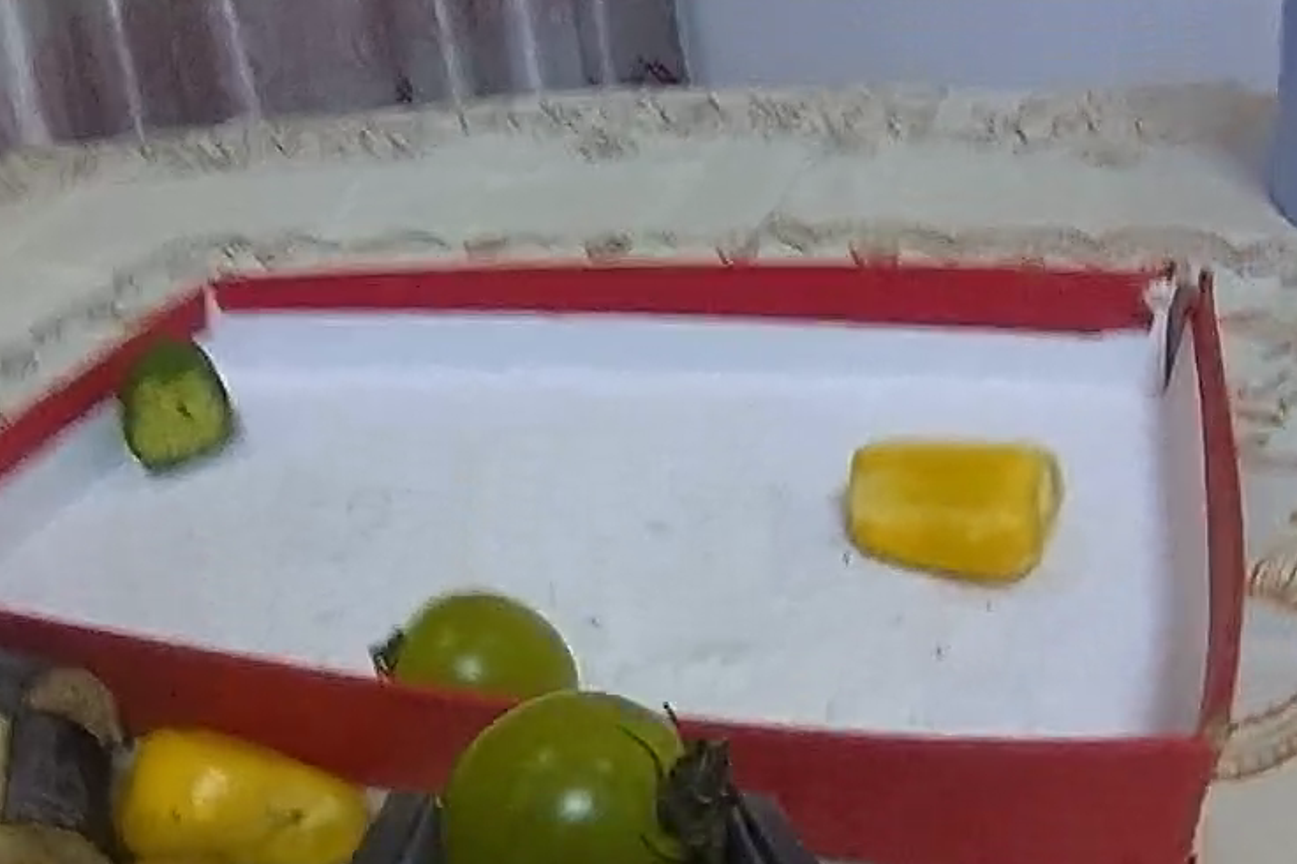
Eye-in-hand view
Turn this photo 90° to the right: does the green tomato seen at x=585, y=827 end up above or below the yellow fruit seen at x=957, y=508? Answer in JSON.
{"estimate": "above"}
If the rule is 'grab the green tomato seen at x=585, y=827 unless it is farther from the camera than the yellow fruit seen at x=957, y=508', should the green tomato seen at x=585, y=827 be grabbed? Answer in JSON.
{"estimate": "yes"}
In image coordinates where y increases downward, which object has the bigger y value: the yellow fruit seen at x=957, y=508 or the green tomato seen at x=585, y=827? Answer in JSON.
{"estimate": "the green tomato"}
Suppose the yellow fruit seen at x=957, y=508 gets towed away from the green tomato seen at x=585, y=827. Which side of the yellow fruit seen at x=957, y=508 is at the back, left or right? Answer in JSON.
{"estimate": "left"}
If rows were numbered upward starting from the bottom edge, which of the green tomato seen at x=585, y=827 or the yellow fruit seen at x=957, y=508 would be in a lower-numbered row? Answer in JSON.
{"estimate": "the green tomato"}
